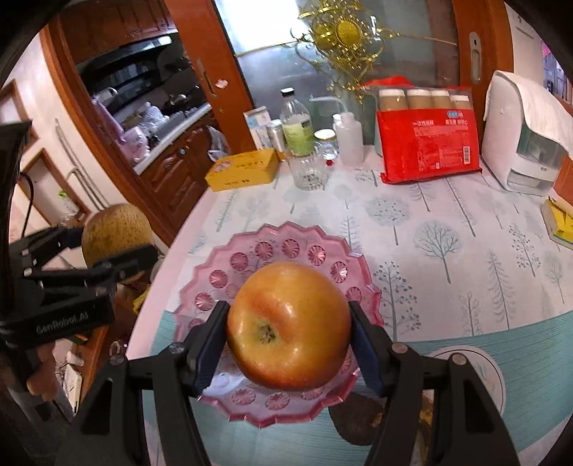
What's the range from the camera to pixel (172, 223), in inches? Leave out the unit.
48.2
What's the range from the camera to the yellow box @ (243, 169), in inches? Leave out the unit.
20.4
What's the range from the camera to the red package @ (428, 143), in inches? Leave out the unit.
13.5
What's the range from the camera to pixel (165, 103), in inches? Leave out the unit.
54.8
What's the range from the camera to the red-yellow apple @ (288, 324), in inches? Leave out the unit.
3.3
